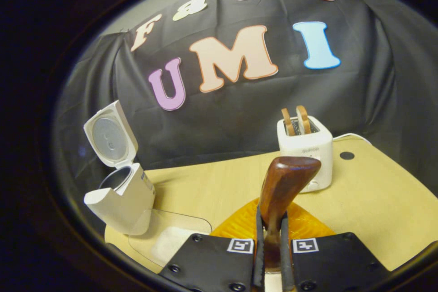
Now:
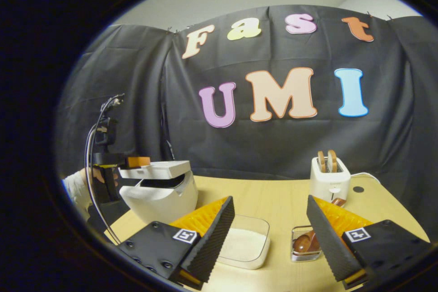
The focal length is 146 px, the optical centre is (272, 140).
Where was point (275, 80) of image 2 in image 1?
[223, 43]
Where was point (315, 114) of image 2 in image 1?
[276, 72]
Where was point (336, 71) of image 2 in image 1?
[295, 25]
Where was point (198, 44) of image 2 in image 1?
[145, 34]
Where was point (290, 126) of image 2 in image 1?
[248, 89]
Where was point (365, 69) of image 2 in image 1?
[329, 22]
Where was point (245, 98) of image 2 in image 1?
[191, 70]
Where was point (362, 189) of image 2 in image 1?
[352, 155]
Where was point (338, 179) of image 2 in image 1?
[313, 143]
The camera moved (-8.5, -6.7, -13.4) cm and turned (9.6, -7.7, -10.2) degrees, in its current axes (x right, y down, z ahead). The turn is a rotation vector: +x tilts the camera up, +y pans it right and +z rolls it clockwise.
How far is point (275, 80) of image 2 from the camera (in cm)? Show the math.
In image 1: (223, 43)
Lens distortion: too large to triangulate
Depth ~ 74.1 cm
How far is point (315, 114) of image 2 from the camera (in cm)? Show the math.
In image 1: (276, 72)
Lens distortion: too large to triangulate
Depth ~ 74.4 cm
